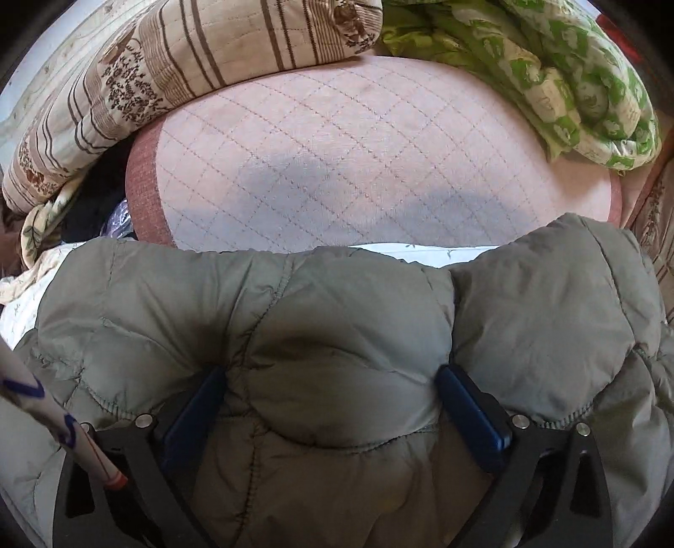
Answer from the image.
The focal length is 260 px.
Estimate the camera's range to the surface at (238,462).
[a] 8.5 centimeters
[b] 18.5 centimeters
a

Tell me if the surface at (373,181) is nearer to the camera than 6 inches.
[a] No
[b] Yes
a

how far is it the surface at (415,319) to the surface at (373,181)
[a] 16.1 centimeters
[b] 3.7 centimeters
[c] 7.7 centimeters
a

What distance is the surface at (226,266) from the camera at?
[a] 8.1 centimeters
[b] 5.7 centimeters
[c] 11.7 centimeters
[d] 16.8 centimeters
c

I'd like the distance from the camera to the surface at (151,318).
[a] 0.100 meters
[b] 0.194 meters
a

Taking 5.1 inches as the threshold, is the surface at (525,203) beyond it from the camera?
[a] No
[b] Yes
b

